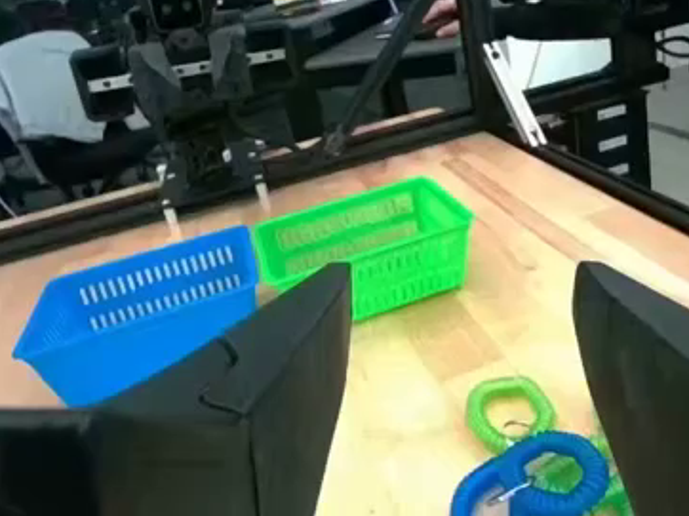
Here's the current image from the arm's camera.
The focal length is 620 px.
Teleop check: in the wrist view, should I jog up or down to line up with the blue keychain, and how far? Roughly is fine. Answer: down by 16 cm
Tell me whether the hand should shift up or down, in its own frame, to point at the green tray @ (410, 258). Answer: down
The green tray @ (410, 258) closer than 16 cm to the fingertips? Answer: nope
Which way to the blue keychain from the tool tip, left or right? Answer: right
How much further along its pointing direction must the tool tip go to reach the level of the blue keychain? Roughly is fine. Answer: approx. 12 cm
